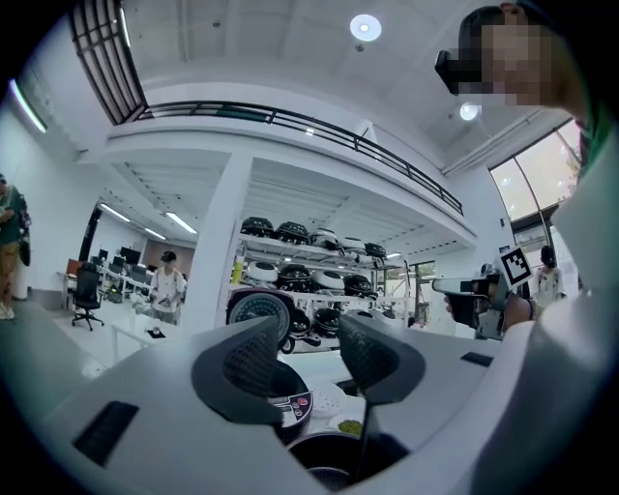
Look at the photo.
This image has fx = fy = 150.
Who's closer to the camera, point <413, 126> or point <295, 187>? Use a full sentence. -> Comparing how far point <413, 126> and point <295, 187> are from the camera, the nearer is point <295, 187>.
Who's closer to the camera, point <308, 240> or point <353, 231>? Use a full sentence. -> Comparing how far point <308, 240> and point <353, 231> are from the camera, the nearer is point <308, 240>.
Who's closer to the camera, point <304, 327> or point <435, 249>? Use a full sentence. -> Comparing how far point <304, 327> and point <435, 249> are from the camera, the nearer is point <304, 327>.
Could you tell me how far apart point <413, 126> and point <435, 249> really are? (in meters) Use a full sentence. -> The distance of point <413, 126> from point <435, 249> is about 3.90 meters.
